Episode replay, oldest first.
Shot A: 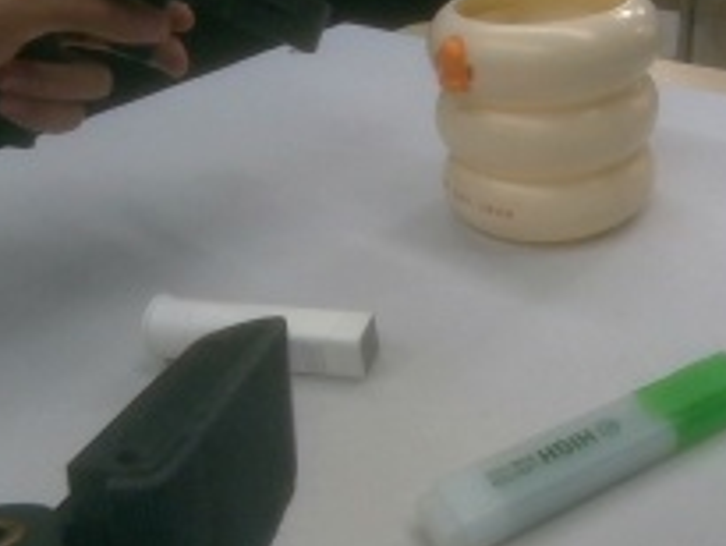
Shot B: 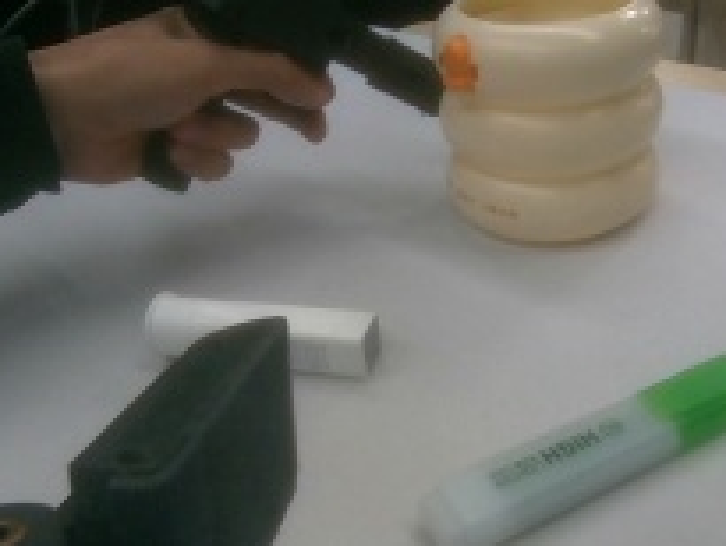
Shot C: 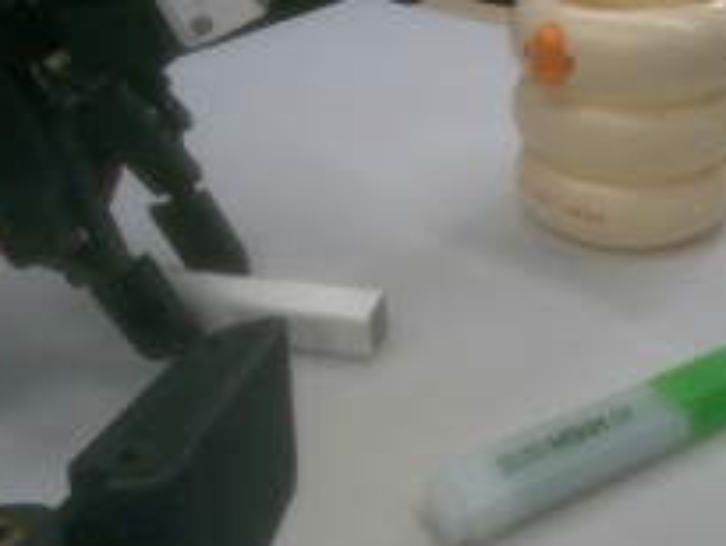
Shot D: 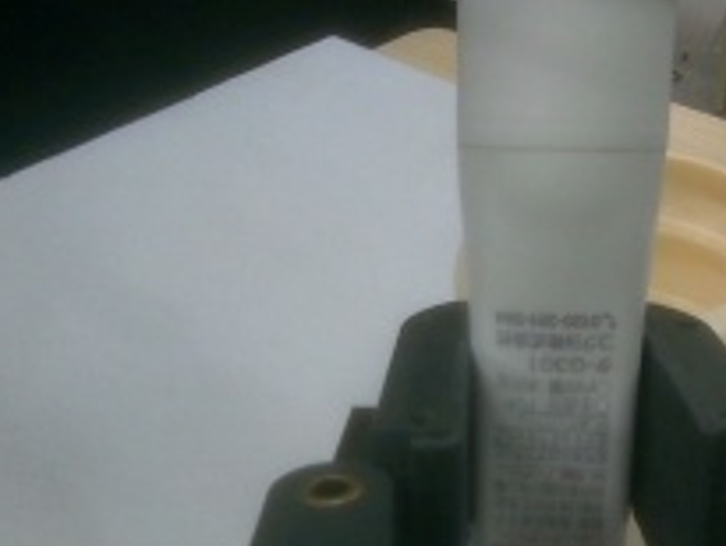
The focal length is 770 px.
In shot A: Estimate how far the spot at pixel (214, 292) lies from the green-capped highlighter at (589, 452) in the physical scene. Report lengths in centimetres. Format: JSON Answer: {"value_cm": 20.0}
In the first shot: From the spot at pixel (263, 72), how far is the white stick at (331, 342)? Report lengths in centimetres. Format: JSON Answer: {"value_cm": 37.9}
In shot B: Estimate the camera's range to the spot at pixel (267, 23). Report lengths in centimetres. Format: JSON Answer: {"value_cm": 32.1}
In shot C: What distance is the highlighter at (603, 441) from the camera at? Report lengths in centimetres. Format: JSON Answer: {"value_cm": 21.8}
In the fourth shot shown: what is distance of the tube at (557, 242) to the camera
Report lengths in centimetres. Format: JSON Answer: {"value_cm": 8.0}
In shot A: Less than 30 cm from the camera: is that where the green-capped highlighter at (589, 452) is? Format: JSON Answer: {"value": true}
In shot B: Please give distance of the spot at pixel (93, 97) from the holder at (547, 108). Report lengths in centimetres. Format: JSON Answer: {"value_cm": 18.2}
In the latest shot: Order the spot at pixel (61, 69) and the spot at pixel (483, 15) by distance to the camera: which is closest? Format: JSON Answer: {"value": "spot at pixel (483, 15)"}
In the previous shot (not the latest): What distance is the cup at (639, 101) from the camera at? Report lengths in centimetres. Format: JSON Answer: {"value_cm": 28.0}
